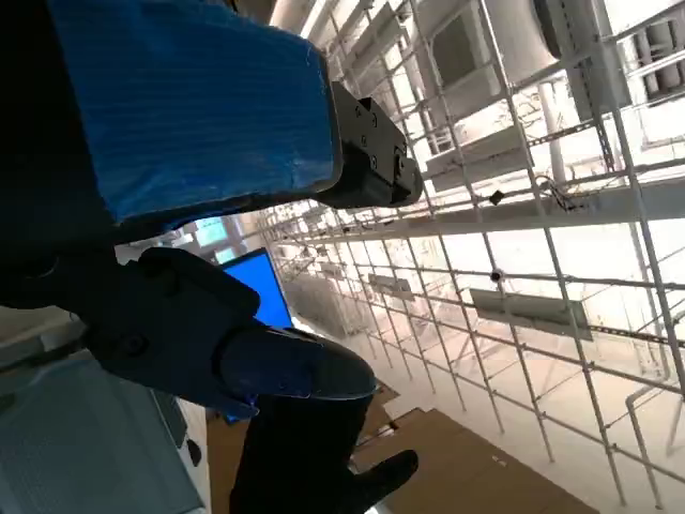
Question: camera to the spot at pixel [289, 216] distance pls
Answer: Maybe 212.5 in.

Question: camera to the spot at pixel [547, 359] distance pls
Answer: Maybe 122.6 in.

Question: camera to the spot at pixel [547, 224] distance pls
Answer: Maybe 97.7 in.

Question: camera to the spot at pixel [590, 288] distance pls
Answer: Maybe 102.3 in.

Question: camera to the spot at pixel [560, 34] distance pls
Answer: Maybe 87.1 in.

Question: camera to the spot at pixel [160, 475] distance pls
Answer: Maybe 39.1 in.

